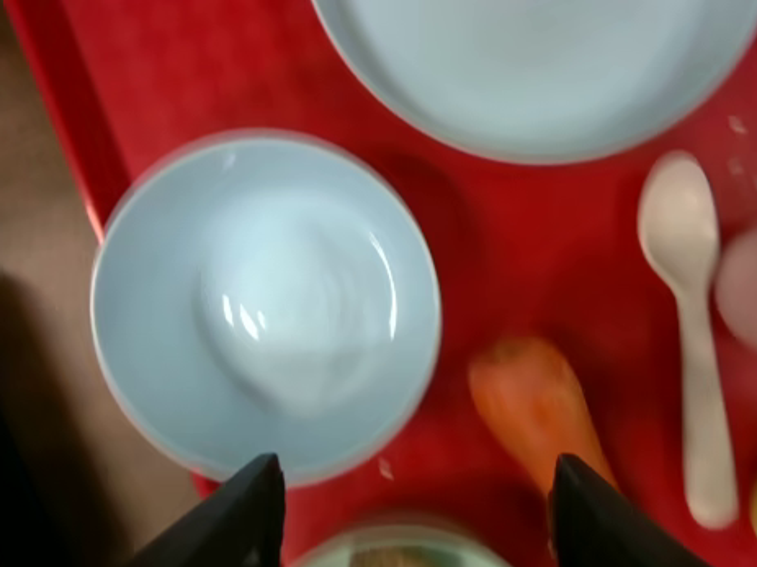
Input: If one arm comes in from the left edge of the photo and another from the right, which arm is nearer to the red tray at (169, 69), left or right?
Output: left
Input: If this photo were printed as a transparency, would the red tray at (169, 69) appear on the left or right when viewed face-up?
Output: left
